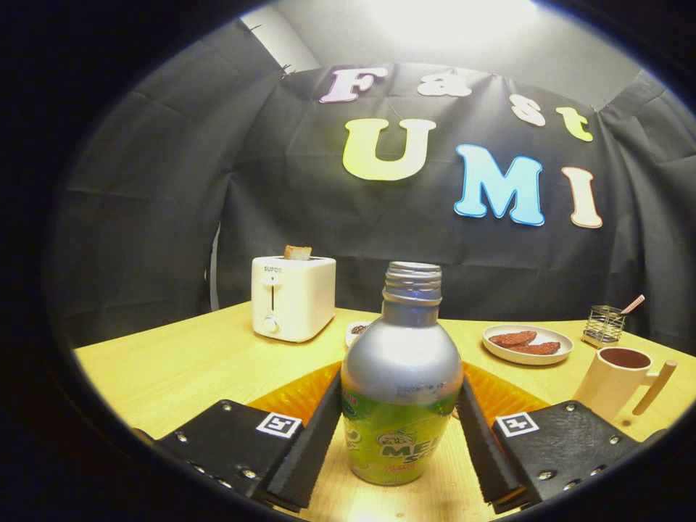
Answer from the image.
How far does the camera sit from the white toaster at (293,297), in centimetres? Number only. 38
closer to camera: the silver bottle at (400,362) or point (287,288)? silver bottle at (400,362)
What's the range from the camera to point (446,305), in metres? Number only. 0.62
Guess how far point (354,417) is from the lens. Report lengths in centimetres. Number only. 10
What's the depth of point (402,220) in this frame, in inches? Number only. 26
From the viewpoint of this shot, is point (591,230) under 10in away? No.
